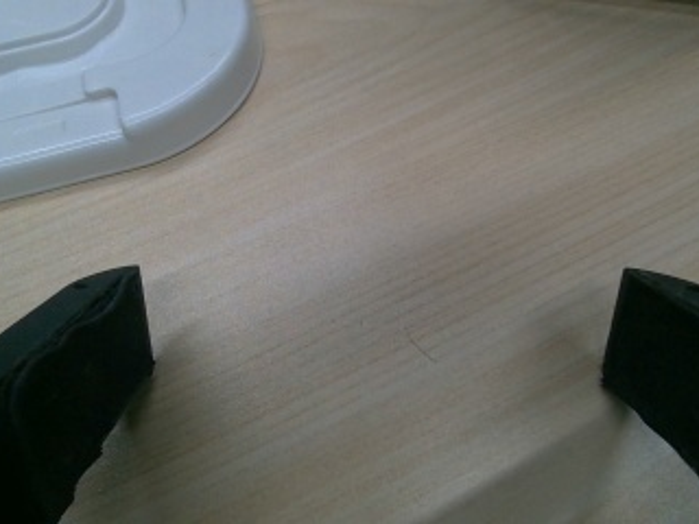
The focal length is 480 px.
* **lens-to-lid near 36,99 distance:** 0.120 meters.
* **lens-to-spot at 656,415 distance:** 0.078 meters.
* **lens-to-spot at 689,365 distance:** 0.071 meters.
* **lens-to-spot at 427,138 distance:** 0.130 meters.
